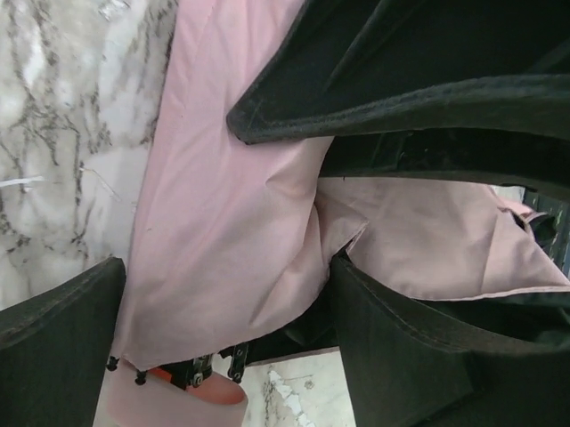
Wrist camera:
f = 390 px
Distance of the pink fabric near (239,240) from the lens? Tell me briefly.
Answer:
Close to 11.9 cm.
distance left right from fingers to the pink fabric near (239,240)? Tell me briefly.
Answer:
For the pink fabric near (239,240): 0.6 cm right.
